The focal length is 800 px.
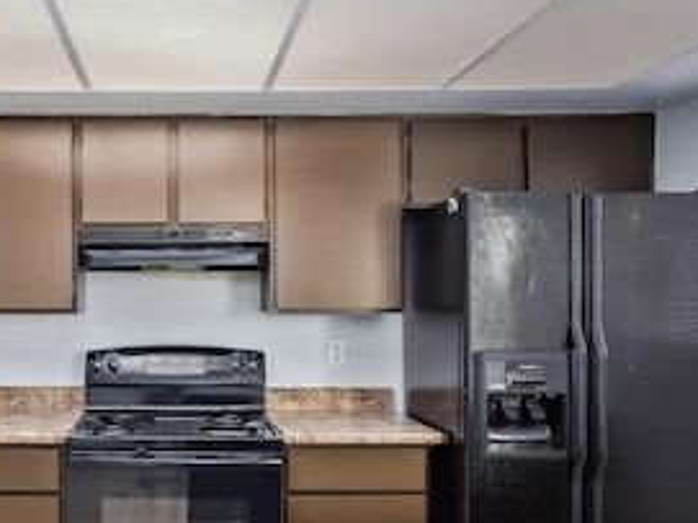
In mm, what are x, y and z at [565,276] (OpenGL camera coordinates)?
(709, -59, -2974)

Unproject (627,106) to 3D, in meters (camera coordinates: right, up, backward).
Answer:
(1.07, 0.61, -3.55)

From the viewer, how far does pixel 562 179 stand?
11.9ft

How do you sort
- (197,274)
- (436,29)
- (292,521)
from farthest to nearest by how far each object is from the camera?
(197,274) > (292,521) > (436,29)

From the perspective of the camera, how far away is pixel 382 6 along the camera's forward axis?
7.18ft

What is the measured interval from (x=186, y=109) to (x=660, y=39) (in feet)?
5.34

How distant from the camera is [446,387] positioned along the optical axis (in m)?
3.08

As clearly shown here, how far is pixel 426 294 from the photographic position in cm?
327

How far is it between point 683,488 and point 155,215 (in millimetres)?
2168

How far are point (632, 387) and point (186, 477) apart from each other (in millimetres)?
1587

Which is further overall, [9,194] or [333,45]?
[9,194]

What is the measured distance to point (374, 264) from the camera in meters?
3.43

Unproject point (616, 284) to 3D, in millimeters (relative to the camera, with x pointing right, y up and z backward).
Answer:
(885, -87, -3020)

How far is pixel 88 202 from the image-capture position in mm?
3159

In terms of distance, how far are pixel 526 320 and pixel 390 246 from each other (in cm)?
71

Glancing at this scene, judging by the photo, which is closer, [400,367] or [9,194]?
[9,194]

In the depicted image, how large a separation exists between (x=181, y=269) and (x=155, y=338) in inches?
15.4

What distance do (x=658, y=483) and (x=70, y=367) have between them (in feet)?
7.58

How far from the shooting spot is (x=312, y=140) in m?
3.38

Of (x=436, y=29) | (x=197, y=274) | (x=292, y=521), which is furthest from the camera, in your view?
(x=197, y=274)

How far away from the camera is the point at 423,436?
3.07 meters

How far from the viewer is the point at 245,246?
10.8 feet

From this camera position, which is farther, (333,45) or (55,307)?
(55,307)
